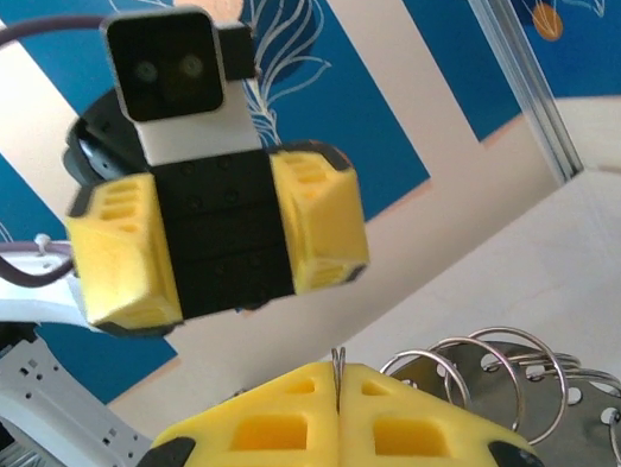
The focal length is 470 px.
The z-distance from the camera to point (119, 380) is 80.7 cm.
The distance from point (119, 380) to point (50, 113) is 44.2 cm.
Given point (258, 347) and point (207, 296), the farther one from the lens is point (258, 347).
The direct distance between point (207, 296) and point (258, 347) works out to 65.3 cm.
